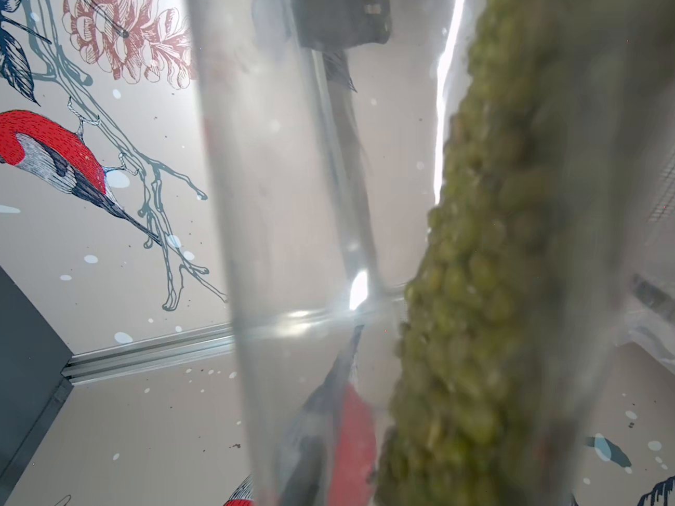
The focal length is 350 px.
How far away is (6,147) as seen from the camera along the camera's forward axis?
529 mm

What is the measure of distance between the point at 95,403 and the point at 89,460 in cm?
9.9

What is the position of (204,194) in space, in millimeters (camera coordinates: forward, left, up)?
(557, 191, 82)

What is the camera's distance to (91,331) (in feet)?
2.25

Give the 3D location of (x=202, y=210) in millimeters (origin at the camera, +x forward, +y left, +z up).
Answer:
(571, 199, 62)

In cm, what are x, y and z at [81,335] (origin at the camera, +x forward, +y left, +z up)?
(69.2, 43.9, -13.4)

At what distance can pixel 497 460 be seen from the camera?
0.05m

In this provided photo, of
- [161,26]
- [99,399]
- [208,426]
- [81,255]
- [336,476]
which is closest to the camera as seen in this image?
[336,476]

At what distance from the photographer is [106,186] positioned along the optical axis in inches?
21.84

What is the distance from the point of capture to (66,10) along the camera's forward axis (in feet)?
1.46

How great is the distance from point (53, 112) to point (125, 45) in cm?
13.2

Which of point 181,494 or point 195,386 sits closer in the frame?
point 181,494

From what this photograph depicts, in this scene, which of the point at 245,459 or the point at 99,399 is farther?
the point at 99,399

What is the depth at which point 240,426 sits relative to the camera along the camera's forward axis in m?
0.55

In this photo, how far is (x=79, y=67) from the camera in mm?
476

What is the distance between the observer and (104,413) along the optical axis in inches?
25.07

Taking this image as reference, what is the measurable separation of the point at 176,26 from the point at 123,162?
0.628 feet

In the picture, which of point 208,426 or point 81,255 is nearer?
point 208,426

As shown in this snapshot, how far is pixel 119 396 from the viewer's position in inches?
25.84

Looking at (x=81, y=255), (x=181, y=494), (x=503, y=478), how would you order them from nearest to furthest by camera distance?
(x=503, y=478) → (x=181, y=494) → (x=81, y=255)

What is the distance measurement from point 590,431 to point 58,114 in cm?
77.9

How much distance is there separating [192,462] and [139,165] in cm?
39.7

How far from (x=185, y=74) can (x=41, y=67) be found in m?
0.16
